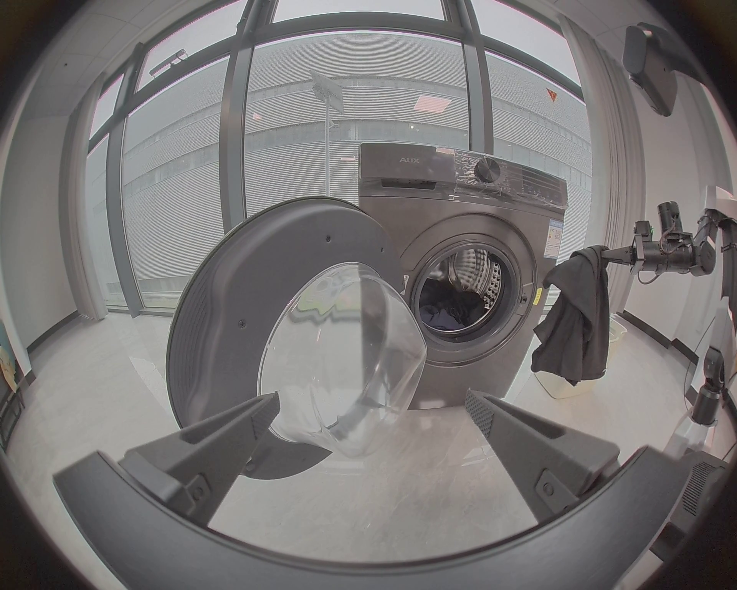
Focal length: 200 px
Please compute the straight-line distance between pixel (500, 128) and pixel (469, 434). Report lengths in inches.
64.3
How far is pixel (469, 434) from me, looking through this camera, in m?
0.564
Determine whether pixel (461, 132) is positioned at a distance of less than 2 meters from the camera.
yes
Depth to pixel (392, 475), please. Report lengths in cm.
45.9
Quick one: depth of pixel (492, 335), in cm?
54.8
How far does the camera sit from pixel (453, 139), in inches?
37.2
